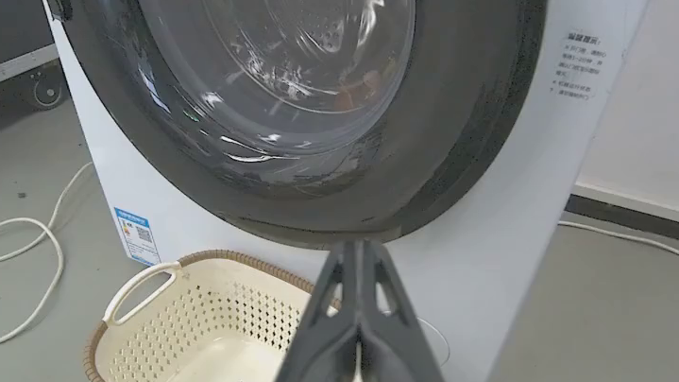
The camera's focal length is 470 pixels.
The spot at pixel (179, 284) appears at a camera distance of 0.622 metres.
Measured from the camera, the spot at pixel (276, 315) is 0.644 metres away.
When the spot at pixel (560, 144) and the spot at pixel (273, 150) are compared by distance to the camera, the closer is the spot at pixel (560, 144).
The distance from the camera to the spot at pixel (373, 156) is 0.438 metres.
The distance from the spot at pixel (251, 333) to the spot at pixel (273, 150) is 0.309 metres.
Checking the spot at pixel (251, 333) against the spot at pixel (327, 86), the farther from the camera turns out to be the spot at pixel (251, 333).
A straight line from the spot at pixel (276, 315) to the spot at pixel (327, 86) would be 0.332 metres long.
